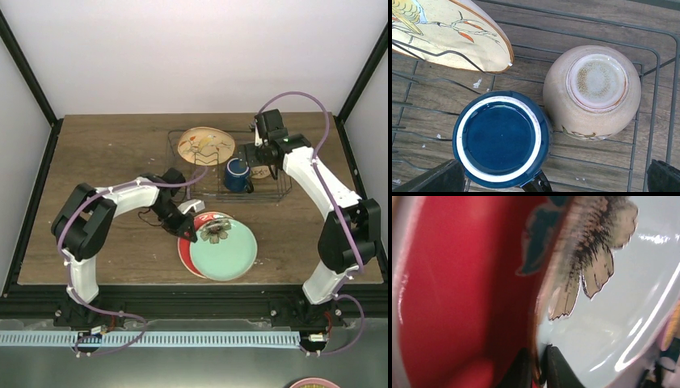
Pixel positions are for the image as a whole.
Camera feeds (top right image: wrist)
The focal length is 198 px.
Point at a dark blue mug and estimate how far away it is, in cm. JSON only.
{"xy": [498, 139], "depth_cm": 16.2}
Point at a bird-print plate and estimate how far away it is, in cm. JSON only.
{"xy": [447, 25], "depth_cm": 18.8}
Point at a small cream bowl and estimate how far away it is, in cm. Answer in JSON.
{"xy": [591, 91], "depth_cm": 18.6}
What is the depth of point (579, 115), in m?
0.19
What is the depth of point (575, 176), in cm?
25.5
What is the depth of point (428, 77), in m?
0.28
